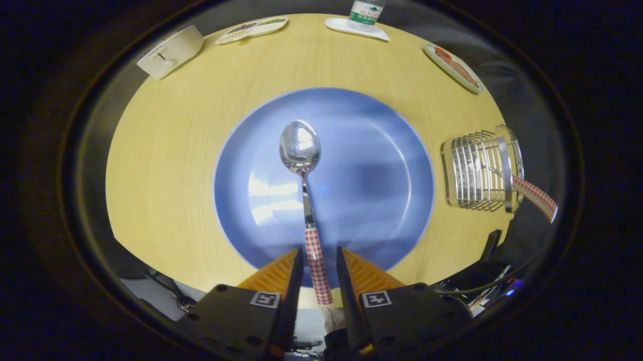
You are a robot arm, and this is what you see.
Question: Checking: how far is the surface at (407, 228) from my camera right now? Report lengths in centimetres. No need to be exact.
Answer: 14cm

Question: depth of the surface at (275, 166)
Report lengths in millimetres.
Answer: 135mm

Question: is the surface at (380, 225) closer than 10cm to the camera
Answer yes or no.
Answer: No

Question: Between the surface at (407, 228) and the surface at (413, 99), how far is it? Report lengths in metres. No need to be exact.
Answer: 0.19m

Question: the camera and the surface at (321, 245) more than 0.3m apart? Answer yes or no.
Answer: No

